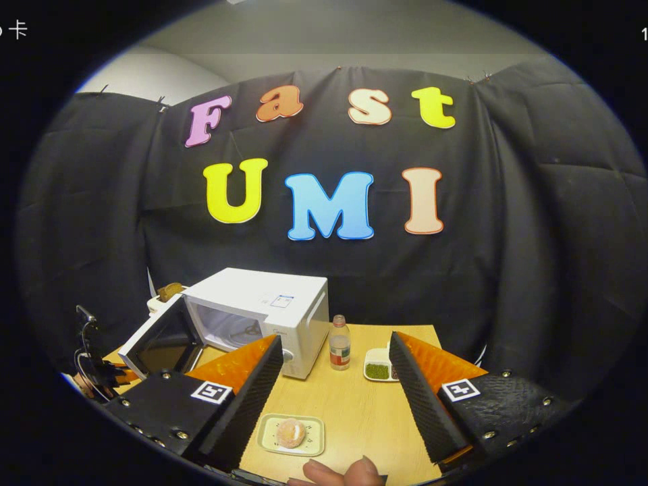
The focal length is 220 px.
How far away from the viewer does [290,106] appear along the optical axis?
27.56 inches

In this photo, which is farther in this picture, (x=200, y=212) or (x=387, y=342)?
(x=200, y=212)

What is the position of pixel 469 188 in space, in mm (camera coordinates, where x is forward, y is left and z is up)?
(649, -540, 235)

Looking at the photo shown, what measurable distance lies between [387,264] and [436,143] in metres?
0.558

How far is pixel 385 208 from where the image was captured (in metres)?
0.714

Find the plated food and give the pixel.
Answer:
(291, 433)

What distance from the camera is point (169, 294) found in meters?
0.637

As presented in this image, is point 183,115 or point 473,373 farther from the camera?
point 183,115

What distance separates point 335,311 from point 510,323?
674mm

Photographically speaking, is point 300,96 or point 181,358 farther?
point 300,96

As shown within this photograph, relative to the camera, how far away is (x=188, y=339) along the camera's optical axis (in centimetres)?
53.2

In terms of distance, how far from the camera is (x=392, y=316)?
2.502ft

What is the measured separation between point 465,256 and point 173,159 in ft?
4.599

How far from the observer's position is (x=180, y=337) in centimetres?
49.7

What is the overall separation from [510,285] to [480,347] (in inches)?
17.02

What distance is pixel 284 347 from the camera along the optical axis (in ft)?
1.468

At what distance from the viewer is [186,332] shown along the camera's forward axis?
531mm

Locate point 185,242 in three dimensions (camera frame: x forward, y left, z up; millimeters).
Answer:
(870, 659, 5)
